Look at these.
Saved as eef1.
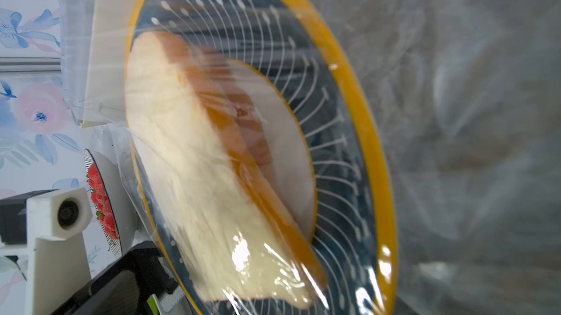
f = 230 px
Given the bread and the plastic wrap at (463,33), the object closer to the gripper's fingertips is the bread.
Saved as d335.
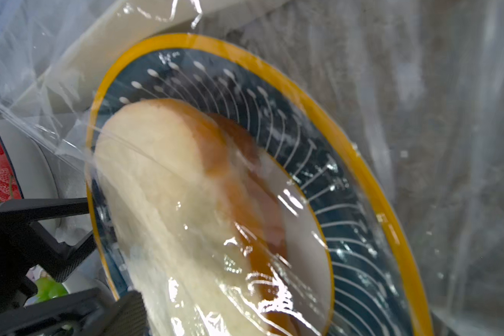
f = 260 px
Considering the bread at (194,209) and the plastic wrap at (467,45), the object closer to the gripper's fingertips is the bread.
